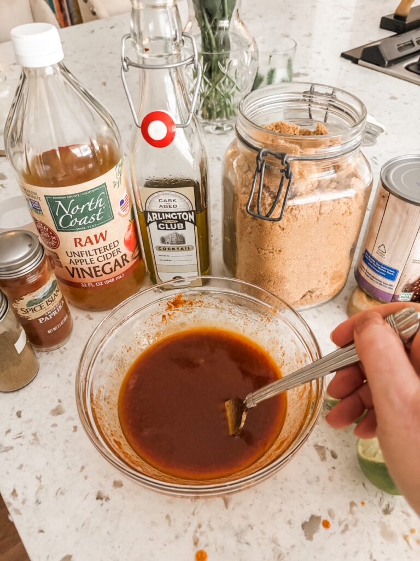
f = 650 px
<question>What distance separates the white bottle cap from the camera?
A) 87 cm
B) 43 cm</question>
<answer>B</answer>
<question>For my depth test, please say which of the surface at [98, 307] and the lime half at [375, 465] is the farther object.
A) the lime half at [375, 465]
B) the surface at [98, 307]</question>
<answer>B</answer>
<question>Estimate depth: the apple cider vinegar bottle at [72, 176].
A) 49 cm
B) 24 cm
C) 12 cm</question>
<answer>A</answer>
<question>How far does the camera sit from the jar metal clasp at [260, 187]?
A) 19 cm
B) 46 cm
C) 12 cm
D) 30 cm</question>
<answer>B</answer>
<question>Distance of the surface at [285, 476] from camera < 37 cm?
A) No
B) Yes</question>
<answer>A</answer>
<question>distance from the lime half at [375, 465] to the apple cider vinegar bottle at [72, 176]?
A) 14 cm
B) 30 cm
C) 21 cm</question>
<answer>B</answer>
<question>Give an estimate of the distance between the jar metal clasp at [260, 187] and the white bottle cap at [36, 45].
A) 9 cm
B) 18 cm</question>
<answer>B</answer>
